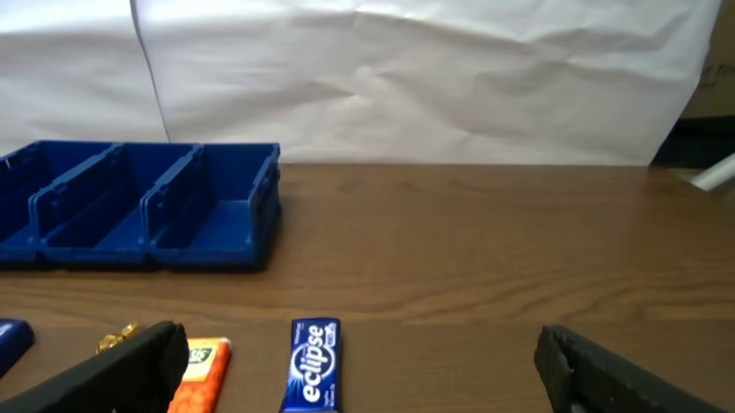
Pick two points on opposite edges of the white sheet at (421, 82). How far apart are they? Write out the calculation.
Physical size ~ 79.9 cm
Edges: (160, 82), (697, 82)
Apparent size = 697 - 160 = 537 px
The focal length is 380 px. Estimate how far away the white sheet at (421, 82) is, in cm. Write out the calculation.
Depth = focal length * physical size / apparent size = 380 * 79.9 / 537 = 56.5 cm
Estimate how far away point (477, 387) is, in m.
0.274
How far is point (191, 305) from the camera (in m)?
0.341
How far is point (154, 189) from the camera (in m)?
0.360
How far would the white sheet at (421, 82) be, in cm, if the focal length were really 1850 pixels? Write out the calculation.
Depth = focal length * physical size / apparent size = 1850 * 79.9 / 537 = 275.3 cm
